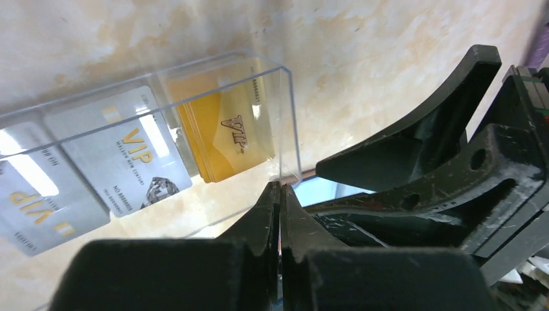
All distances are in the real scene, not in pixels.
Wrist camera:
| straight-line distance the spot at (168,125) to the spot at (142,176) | 4.2 cm. |
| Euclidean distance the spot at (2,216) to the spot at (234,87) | 16.4 cm. |
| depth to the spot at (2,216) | 17.1 cm. |
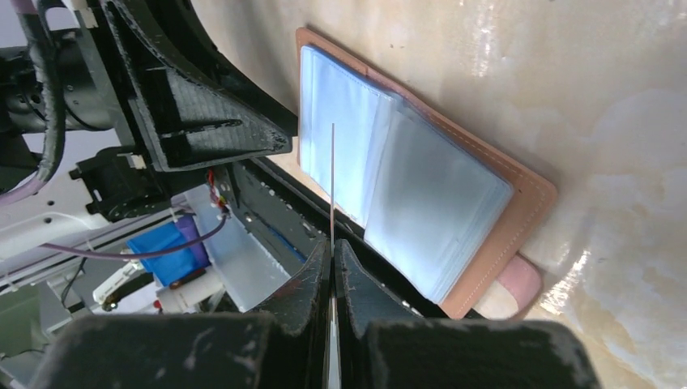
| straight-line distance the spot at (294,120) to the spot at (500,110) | 15.1 cm. |
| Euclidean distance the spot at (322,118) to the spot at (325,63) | 3.4 cm. |
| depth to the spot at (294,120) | 24.7 cm. |
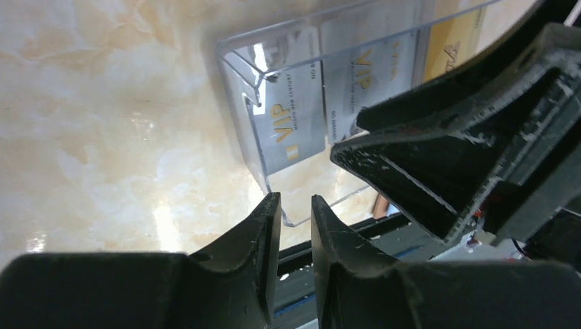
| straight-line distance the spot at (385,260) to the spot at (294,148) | 13.9 cm. |
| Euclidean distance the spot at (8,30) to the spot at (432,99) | 19.9 cm. |
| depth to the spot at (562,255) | 40.3 cm. |
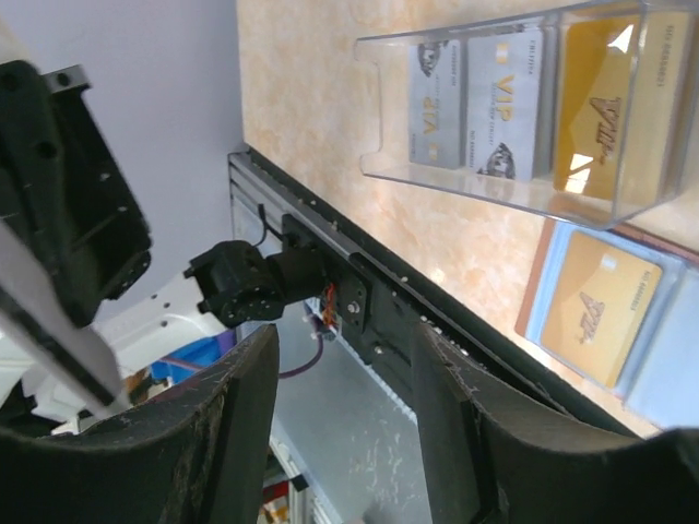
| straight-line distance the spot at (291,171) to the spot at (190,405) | 54.1 cm. |
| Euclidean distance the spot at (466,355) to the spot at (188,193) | 55.5 cm. |
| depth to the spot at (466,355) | 40.2 cm. |
